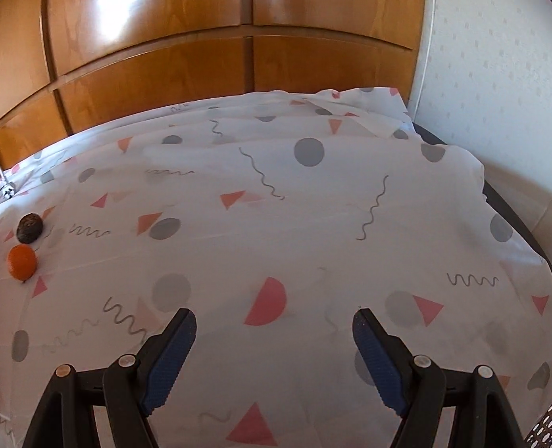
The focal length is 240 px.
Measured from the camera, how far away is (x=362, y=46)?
38.2 cm

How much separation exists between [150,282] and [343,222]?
165 millimetres

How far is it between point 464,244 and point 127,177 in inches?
15.48

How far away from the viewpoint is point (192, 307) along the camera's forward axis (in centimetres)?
14.8

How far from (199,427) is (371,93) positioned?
0.473 meters

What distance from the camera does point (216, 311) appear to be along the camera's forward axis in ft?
0.483

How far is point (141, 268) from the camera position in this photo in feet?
0.558

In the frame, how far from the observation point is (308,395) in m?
0.108

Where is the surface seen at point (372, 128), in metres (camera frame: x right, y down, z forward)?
(0.152, -0.153, 0.344)

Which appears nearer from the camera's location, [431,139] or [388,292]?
[388,292]

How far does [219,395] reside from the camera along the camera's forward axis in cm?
10.7

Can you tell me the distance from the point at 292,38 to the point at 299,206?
35.9cm

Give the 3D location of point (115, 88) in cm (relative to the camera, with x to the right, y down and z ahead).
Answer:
(-29.7, -26.3, 33.1)

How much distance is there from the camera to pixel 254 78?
0.403m

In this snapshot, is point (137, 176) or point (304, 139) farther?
point (137, 176)

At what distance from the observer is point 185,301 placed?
15.1 cm

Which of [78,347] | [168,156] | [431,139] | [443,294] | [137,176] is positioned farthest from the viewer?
[431,139]

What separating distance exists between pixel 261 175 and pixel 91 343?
0.732ft

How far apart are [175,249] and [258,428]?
5.71 inches

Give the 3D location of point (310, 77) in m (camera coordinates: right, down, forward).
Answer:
(0.069, -0.293, 0.420)

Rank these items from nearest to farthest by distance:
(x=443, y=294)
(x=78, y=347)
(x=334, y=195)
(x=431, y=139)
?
(x=78, y=347), (x=443, y=294), (x=334, y=195), (x=431, y=139)

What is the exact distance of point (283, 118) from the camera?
32.3cm

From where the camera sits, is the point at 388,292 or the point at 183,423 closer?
the point at 183,423
